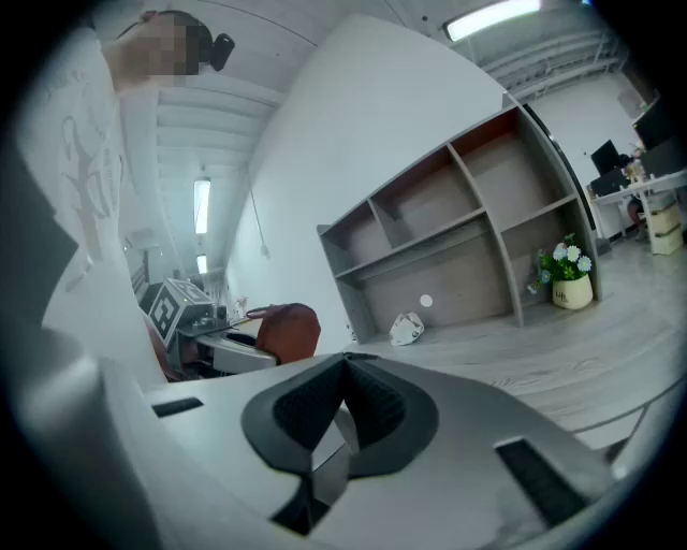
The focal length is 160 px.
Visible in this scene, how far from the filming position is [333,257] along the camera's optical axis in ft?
2.595

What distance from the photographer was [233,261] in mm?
2768

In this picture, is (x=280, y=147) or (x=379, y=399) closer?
(x=379, y=399)

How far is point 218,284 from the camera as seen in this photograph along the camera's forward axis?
4001 millimetres

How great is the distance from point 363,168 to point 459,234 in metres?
0.536

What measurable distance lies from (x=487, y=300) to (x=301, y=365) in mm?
646

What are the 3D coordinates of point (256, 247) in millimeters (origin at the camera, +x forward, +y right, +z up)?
(1806, -1062, 283)

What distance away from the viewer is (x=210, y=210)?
217.6cm

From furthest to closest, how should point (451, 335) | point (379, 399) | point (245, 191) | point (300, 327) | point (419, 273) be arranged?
point (245, 191)
point (419, 273)
point (451, 335)
point (300, 327)
point (379, 399)

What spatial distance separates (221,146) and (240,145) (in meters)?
0.238

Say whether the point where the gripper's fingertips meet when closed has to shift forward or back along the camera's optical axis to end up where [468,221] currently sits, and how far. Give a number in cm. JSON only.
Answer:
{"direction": "forward", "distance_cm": 31.5}

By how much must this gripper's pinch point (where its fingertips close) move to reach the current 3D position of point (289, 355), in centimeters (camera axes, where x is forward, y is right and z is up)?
(6.6, -5.7, -4.6)

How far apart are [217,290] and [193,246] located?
69.73 inches

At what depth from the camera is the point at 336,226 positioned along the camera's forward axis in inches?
28.51

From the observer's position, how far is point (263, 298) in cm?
188.7

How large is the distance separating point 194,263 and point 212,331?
4447 mm

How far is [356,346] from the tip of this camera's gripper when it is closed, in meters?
0.668

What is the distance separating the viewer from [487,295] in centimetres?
45.0

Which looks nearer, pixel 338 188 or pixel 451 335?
pixel 451 335

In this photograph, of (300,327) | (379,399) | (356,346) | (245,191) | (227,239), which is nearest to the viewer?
(379,399)

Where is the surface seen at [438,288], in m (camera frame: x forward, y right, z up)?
(0.571, 0.366, -0.068)

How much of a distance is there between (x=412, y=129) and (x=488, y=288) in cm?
67.5

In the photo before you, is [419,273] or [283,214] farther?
[283,214]

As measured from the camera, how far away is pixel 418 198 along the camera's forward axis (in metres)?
0.559

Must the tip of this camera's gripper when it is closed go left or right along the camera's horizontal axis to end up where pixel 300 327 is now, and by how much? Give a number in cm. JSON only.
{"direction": "left", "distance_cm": 4.6}

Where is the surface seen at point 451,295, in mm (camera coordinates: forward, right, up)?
(541, 406, -95)

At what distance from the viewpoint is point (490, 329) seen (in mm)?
387
